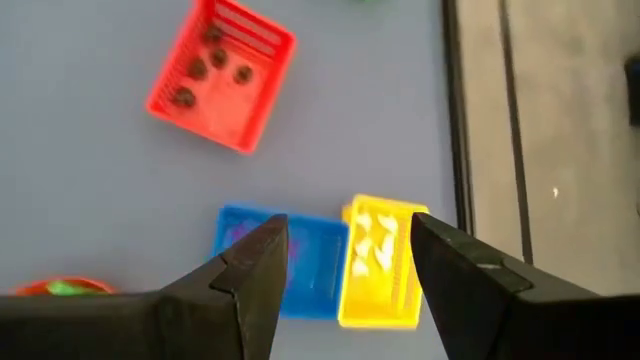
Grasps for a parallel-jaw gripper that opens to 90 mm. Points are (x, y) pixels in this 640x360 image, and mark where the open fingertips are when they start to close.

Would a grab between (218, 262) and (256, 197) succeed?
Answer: Yes

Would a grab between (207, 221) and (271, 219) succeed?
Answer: Yes

